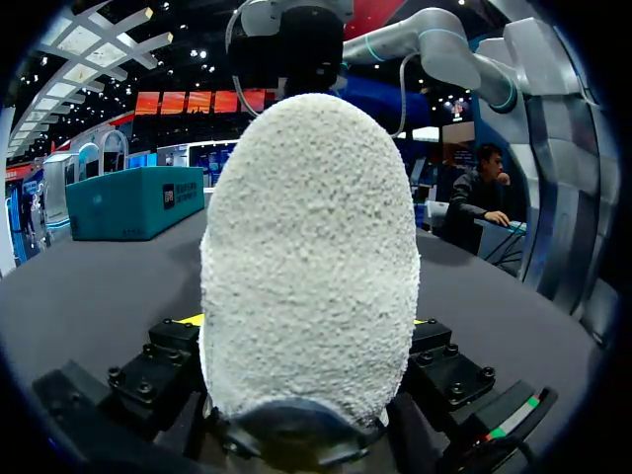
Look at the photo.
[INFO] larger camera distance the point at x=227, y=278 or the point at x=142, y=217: The point at x=142, y=217
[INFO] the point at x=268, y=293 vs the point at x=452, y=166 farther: The point at x=452, y=166
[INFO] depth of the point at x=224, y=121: 439 centimeters
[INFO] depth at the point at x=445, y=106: 353 centimeters
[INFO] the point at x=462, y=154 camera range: 346 centimeters
